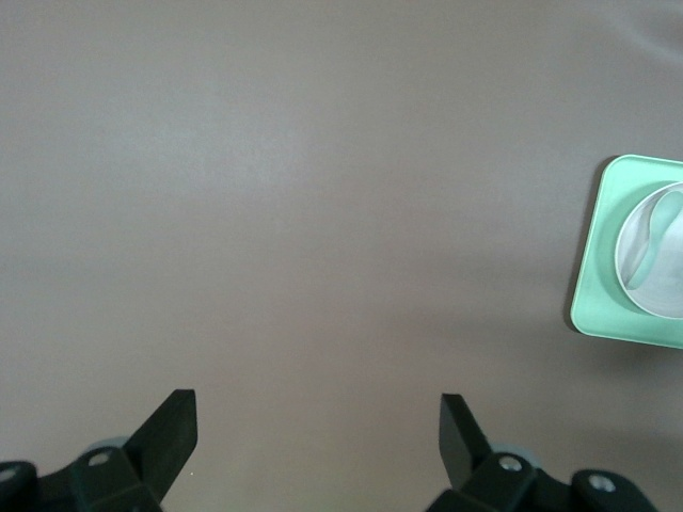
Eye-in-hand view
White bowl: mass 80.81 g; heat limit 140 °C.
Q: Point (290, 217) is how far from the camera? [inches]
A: 23.8 inches.
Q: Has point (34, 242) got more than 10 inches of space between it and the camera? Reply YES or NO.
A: YES.
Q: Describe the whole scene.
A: A mostly bare, smooth greyish surface fills the view, with soft reflections on it. At the right edge is a mint-green tray holding a white bowl with a pale green utensil in it, all partly cut off by the frame. Two black gripper fingers reach in from the bottom.
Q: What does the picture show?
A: It shows a robot gripper's black fingers over a plain greyish surface, with a green tray and a white bowl at the right edge.
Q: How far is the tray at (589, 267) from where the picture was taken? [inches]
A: 23.6 inches.
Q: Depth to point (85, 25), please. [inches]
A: 22.6 inches.
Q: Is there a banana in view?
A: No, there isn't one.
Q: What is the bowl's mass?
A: The bowl's mass is 80.81 g.
